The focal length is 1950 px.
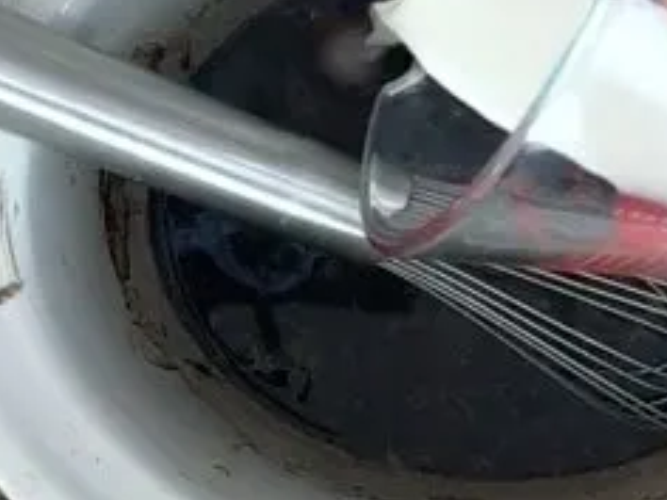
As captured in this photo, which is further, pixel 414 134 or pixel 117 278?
pixel 117 278

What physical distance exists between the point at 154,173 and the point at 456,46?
0.08m

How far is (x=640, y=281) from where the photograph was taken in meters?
0.53

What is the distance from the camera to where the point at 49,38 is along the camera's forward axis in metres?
0.43

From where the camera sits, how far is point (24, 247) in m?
0.47

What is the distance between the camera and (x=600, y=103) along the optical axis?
1.32 ft

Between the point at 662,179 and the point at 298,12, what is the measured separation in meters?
0.17

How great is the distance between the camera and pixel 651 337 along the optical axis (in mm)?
544

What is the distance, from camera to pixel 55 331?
460mm

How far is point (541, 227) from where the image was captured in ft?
1.47

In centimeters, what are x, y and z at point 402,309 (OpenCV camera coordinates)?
(2, 2, 55)

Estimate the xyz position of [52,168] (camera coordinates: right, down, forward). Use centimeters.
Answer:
(-7, -2, 49)

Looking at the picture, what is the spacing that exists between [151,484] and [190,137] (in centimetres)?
8

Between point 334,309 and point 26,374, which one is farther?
point 334,309

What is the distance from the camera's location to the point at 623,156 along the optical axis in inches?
16.3

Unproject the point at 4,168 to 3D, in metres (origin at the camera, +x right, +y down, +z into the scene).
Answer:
(-0.08, -0.02, 0.47)

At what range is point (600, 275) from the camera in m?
0.52

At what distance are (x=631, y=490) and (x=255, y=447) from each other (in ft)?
0.32

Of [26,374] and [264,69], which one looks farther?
[264,69]

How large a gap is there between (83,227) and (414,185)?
0.34 feet
